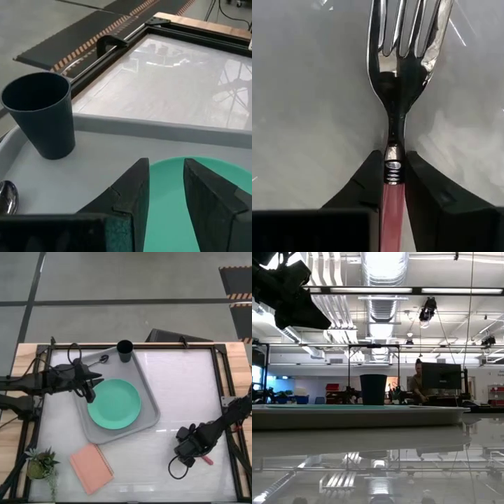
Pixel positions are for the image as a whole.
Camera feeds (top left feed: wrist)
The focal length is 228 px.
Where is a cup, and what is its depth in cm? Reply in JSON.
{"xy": [41, 114], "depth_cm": 27.4}
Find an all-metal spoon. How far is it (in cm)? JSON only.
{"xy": [1, 199], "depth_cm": 29.1}
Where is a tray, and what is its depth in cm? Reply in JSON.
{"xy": [130, 137], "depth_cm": 38.9}
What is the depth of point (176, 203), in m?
0.303
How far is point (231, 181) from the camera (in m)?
0.317
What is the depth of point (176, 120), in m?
0.426
